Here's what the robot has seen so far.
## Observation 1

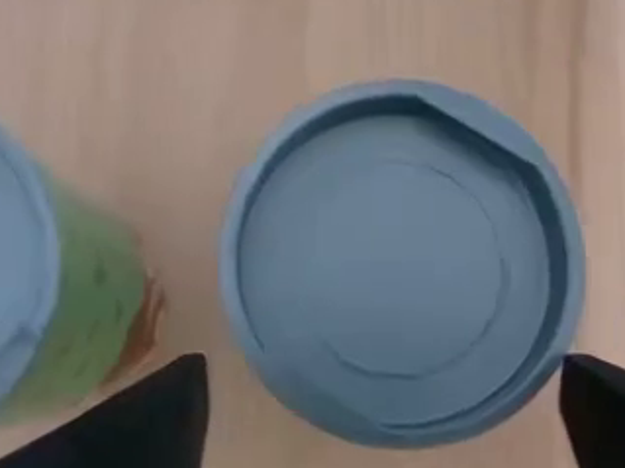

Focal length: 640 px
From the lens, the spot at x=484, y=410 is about 10.8 centimetres away.
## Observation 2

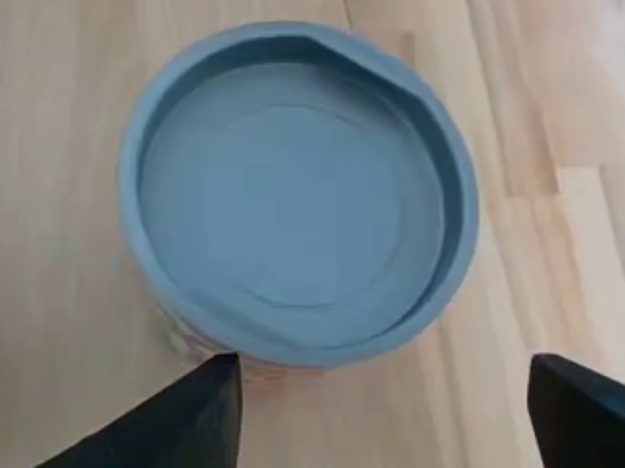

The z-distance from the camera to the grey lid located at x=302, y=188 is 12.1 centimetres.
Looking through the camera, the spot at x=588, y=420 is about 8.4 centimetres away.
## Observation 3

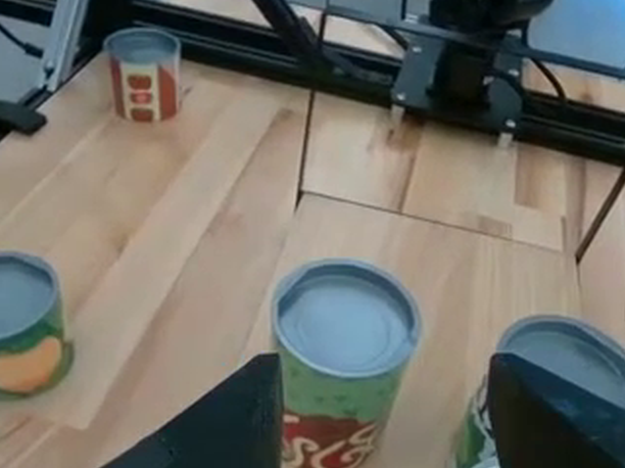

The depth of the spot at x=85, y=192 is 50.4 centimetres.
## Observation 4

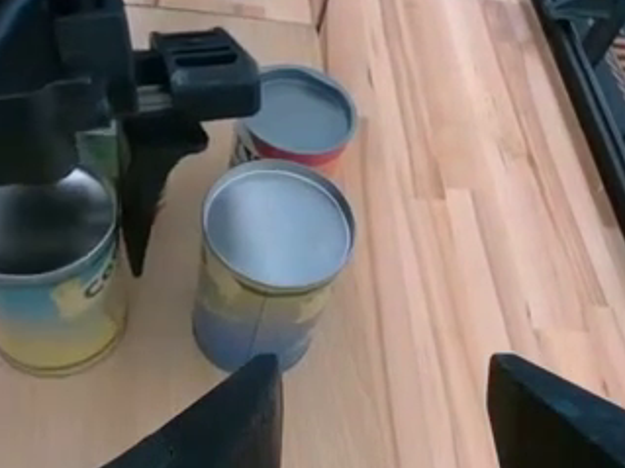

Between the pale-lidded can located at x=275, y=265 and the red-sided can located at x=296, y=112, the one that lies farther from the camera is the red-sided can.
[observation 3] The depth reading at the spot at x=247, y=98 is 63.1 centimetres.
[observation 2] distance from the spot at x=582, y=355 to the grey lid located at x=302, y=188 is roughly 19.0 centimetres
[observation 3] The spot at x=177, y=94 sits 58.8 centimetres from the camera.
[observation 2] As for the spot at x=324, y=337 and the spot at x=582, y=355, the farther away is the spot at x=582, y=355.
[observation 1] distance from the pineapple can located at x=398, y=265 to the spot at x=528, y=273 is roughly 2.4 centimetres
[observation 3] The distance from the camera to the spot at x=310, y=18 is 73.9 centimetres.
